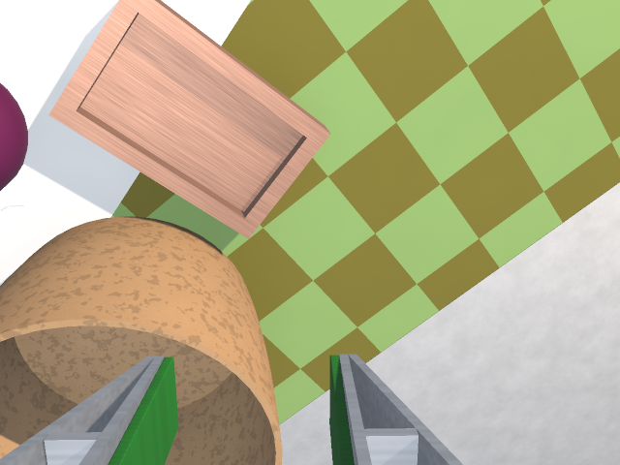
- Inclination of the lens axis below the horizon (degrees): 63
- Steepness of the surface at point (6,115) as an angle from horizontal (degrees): 76
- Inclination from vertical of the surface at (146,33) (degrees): 90
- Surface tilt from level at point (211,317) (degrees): 89
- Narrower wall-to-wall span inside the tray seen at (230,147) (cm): 4.9
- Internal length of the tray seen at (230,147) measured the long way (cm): 8.6
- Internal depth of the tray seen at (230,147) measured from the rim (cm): 0.8
